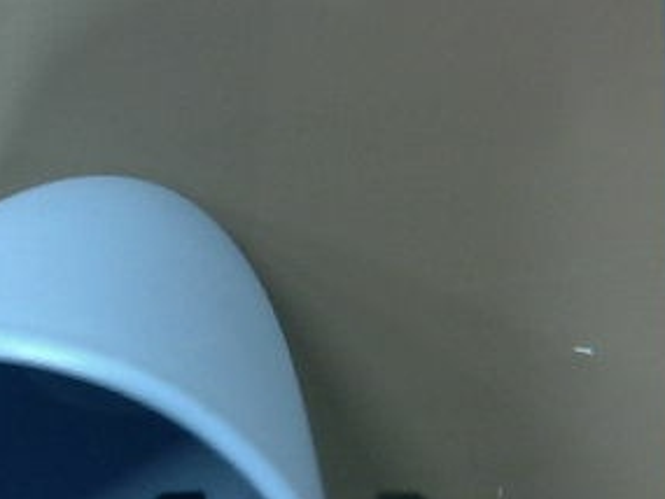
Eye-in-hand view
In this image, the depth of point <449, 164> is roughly 208 millimetres.
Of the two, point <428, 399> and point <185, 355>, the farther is point <428, 399>.
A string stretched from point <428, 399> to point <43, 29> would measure 105 millimetres.
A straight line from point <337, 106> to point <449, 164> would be 24 millimetres long.
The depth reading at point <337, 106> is 204 millimetres.
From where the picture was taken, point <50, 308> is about 123 millimetres away.
